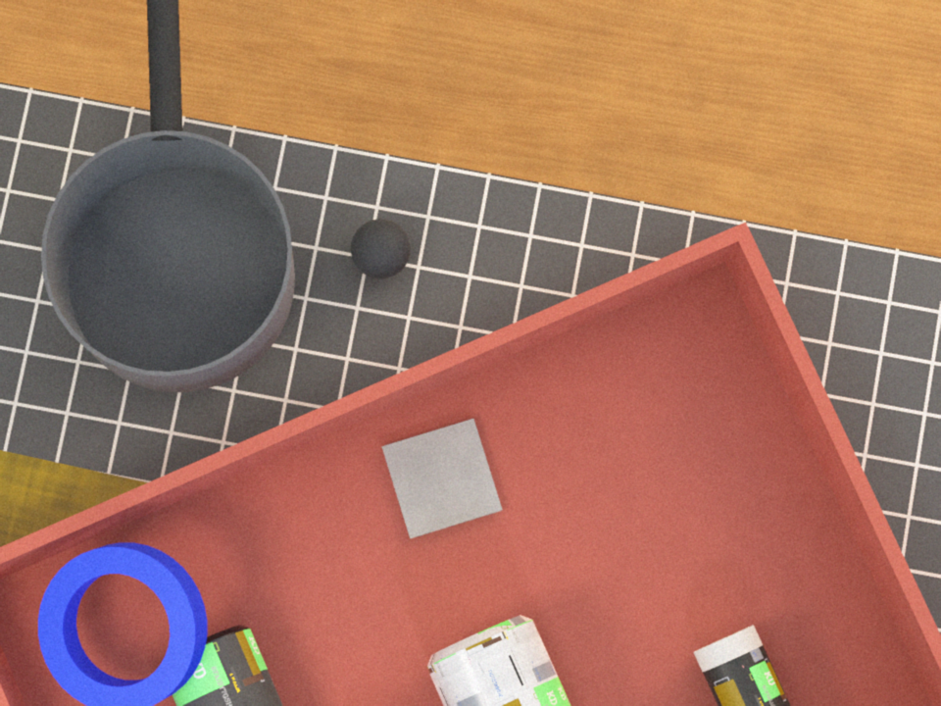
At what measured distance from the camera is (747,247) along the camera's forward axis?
5.455 ft

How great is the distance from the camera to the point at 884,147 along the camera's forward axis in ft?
8.292

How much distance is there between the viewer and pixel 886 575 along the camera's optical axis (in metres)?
1.657

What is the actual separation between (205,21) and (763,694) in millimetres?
1167

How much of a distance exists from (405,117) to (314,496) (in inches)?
35.12

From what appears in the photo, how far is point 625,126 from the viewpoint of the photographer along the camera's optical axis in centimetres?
252.4

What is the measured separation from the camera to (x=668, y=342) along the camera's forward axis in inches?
67.87

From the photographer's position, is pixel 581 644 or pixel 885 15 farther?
pixel 885 15

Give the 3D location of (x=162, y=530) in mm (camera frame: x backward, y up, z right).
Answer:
(-1694, -125, -217)

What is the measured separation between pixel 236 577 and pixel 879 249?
1.702 feet

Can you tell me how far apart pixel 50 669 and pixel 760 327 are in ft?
1.801

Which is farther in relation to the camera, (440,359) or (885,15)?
(885,15)

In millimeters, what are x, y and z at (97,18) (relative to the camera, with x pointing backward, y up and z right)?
(-2529, 352, -392)

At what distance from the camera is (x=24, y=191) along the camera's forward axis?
1733 mm

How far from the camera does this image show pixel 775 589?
1697 mm

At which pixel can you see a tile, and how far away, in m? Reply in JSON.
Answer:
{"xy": [441, 479], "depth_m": 1.698}

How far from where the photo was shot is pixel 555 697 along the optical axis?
5.306 ft

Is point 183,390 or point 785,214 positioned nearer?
point 183,390
